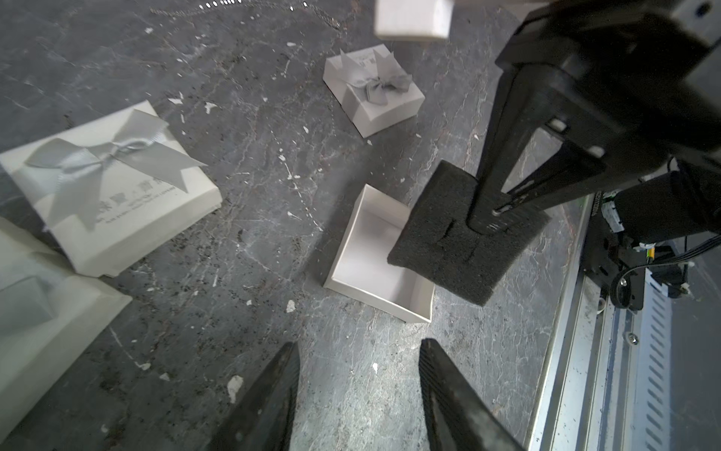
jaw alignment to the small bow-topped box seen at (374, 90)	right 1.4 centimetres, up 7.9 centimetres
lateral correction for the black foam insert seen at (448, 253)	right
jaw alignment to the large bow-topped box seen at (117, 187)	left 13.4 centimetres, up 3.8 centimetres
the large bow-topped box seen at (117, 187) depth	13.9 centimetres
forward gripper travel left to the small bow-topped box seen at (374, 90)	19.8 centimetres
